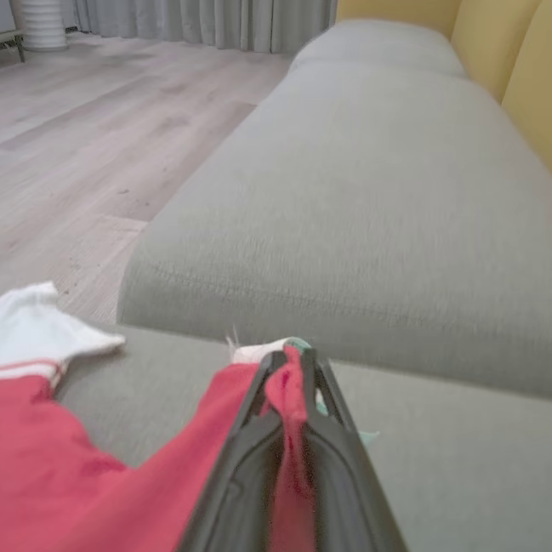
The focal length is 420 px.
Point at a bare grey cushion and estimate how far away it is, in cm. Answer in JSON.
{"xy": [349, 42], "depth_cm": 144.0}
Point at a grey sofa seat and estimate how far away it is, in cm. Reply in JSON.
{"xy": [372, 230], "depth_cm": 44.7}
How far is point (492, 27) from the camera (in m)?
1.274
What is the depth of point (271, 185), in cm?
50.2
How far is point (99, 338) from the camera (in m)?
0.281
